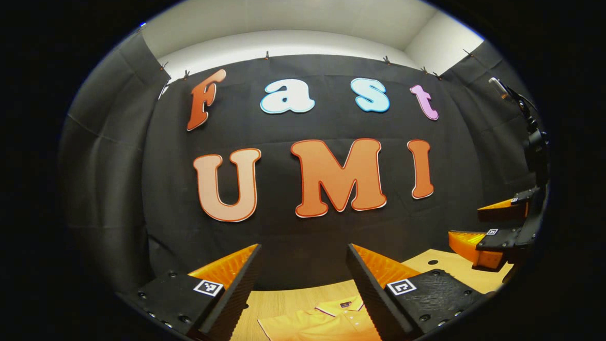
(1) Find the depth of the spot at pixel x=197, y=117. A rough figure will do.
Solution: Its depth is about 22 in.
(2) What distance separates the spot at pixel x=169, y=185 from the camera? A rough figure will do.
Solution: Roughly 20 in.
(3) How far away from the viewer does the spot at pixel x=203, y=184 sit? A rough figure will do.
Solution: The camera is 20 in from the spot at pixel x=203, y=184.
(4) 49 in — is the spot at pixel x=342, y=277 closer than that to the camera?
Solution: yes
(5) Is the spot at pixel x=297, y=149 in excess of 50 in from the lens?
Solution: no
